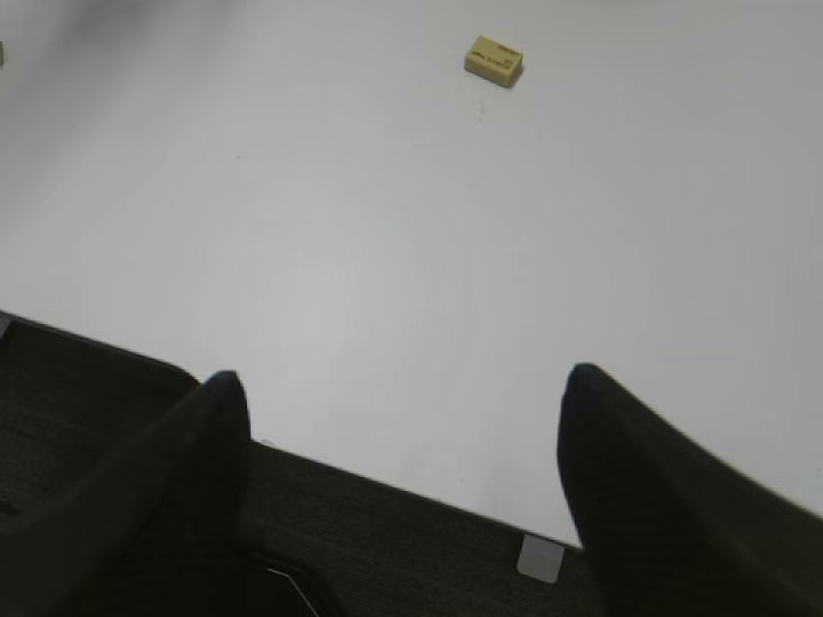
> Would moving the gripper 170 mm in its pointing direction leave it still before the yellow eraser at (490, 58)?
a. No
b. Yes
b. Yes
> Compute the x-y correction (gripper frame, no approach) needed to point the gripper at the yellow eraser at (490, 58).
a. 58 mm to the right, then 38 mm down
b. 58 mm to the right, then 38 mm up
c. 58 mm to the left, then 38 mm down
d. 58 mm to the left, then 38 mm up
b. 58 mm to the right, then 38 mm up
